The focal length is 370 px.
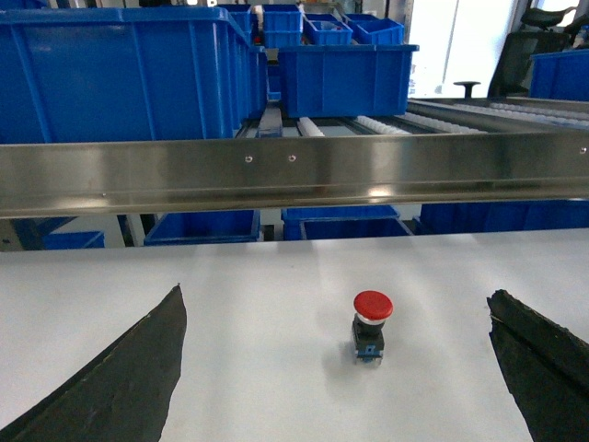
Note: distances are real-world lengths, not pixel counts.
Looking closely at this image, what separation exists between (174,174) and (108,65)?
15.0 cm

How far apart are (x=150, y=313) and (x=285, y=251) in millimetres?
481

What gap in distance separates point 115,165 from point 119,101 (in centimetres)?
8.0

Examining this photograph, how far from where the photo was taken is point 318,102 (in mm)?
945

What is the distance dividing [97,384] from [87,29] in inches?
19.54

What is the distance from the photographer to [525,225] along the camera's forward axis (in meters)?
0.90

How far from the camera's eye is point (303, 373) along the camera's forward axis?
38.0 cm

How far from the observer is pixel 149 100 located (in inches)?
18.29

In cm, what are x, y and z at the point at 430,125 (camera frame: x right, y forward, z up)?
(29.4, 84.8, 23.5)

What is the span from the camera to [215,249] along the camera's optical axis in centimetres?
57.3

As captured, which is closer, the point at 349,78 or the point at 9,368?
the point at 9,368

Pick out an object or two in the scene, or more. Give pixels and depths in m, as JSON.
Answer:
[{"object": "red button", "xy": [370, 324], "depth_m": 0.358}]

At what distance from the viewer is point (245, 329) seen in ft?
1.43

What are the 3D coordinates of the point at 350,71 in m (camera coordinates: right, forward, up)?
(0.119, 0.919, 0.391)

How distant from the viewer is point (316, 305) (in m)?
0.47

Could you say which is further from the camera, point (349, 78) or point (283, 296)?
point (349, 78)

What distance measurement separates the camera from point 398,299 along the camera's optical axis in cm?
47.6
